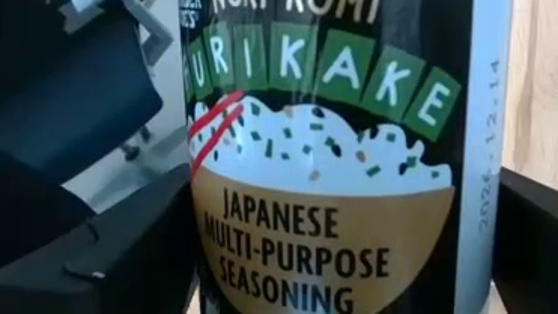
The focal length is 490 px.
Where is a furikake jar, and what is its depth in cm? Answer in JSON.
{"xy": [339, 111], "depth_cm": 6.7}
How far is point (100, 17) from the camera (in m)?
1.437
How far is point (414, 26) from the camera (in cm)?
6.5
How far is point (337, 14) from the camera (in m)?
0.065
